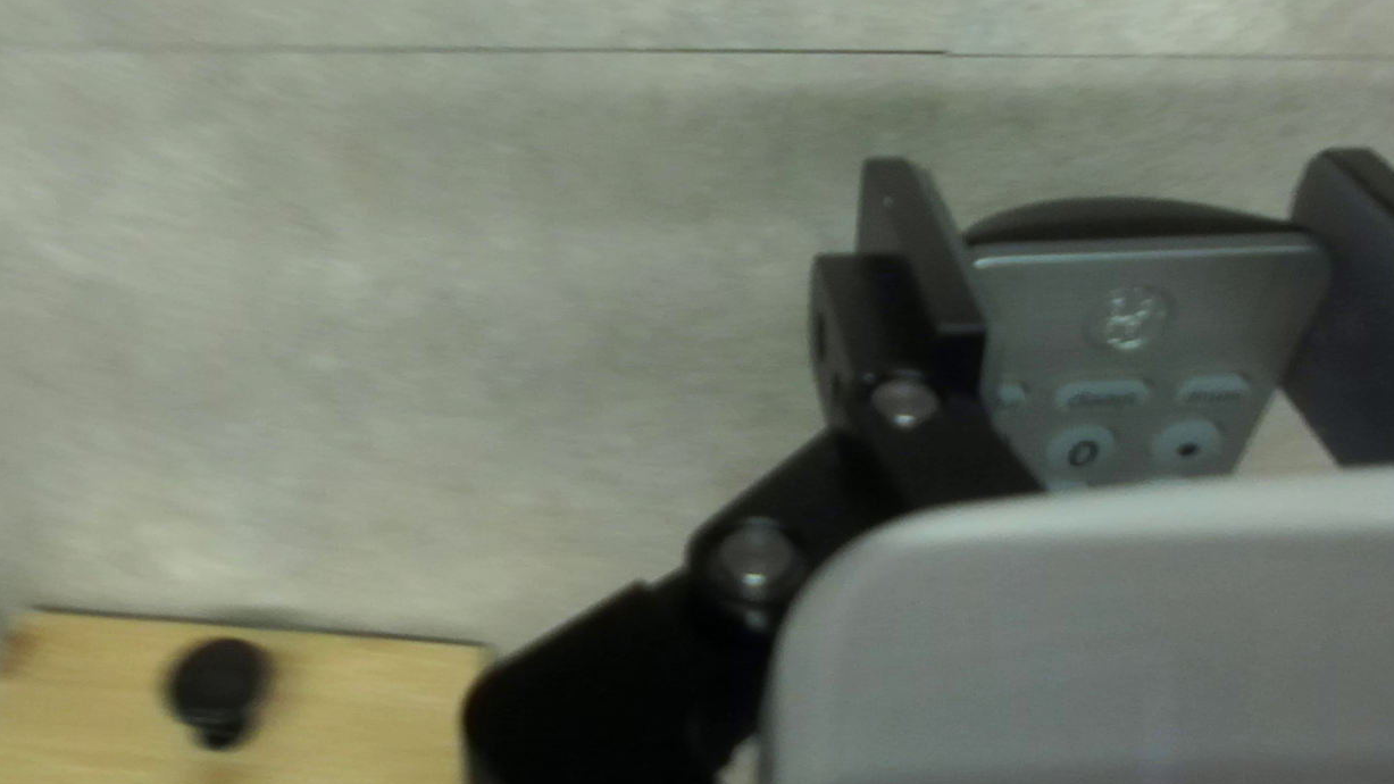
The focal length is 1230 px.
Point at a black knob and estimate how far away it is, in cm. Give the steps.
Position in the image: (215, 686)
Edges: (170, 672), (256, 706)
Span in pixels = √((256 - 170)² + (706 - 672)²) = 92 px
Actual span ≈ 2.9 cm
Depth = focal length · actual span / span in pixels = 1230 · 2.9 / 92 = 38.8 cm
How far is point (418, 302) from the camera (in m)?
0.343
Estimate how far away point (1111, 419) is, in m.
0.169
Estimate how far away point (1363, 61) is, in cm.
29.0
